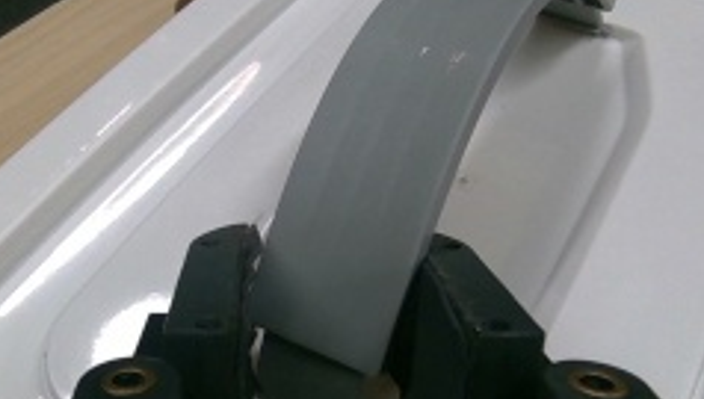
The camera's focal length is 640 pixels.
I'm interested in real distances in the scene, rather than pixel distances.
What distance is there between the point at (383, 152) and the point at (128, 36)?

32.0 centimeters

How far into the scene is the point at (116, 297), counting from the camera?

17.0 centimeters

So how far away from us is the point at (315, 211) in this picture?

10.0 centimeters

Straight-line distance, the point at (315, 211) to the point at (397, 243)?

1.4 centimeters

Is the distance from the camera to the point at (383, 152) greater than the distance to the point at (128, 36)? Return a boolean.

false

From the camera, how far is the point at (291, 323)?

9.7 centimeters

